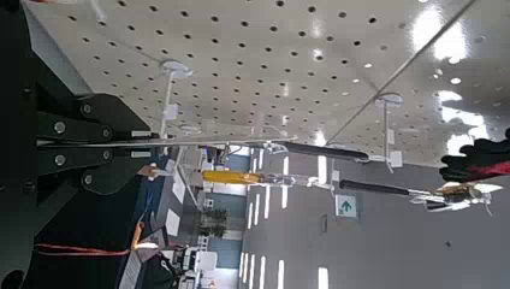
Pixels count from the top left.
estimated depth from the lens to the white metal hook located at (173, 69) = 32.3 cm.
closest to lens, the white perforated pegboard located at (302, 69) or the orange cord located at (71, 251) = The white perforated pegboard.
